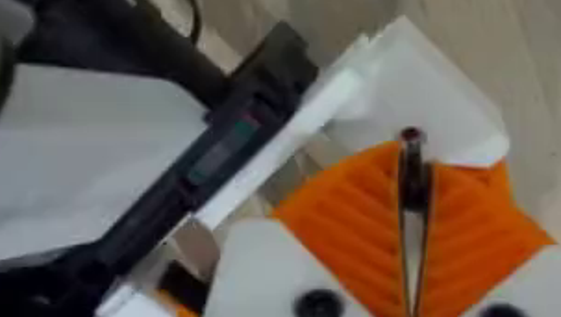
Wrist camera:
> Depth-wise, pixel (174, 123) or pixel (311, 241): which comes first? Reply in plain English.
Pixel (174, 123) and pixel (311, 241) differ in depth, and the closer of them is pixel (311, 241).
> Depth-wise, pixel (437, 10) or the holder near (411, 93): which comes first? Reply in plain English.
Pixel (437, 10) and the holder near (411, 93) differ in depth, and the closer of them is the holder near (411, 93).
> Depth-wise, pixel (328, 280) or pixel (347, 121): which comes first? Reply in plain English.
Pixel (328, 280) and pixel (347, 121) differ in depth, and the closer of them is pixel (328, 280).
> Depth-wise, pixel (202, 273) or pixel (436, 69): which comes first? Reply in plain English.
Pixel (202, 273) and pixel (436, 69) differ in depth, and the closer of them is pixel (436, 69).
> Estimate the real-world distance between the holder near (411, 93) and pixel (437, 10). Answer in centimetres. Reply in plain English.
The real-world distance between the holder near (411, 93) and pixel (437, 10) is approximately 17.9 centimetres.
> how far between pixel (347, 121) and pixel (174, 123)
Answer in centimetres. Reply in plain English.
distance from pixel (347, 121) to pixel (174, 123) is roughly 5.2 centimetres
